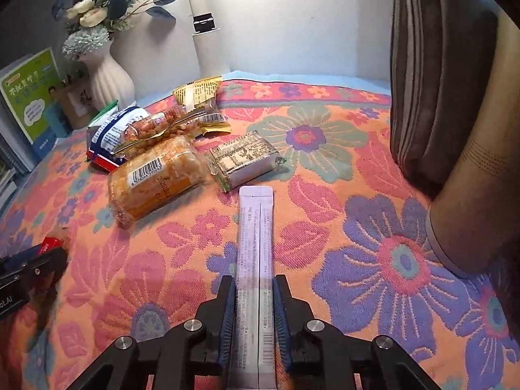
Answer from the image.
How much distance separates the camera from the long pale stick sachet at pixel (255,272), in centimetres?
About 13.1 cm.
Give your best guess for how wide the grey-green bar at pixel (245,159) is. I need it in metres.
About 0.054 m.
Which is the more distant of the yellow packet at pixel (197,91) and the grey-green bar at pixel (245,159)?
The yellow packet.
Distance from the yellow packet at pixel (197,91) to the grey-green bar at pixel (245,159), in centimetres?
About 13.3 cm.
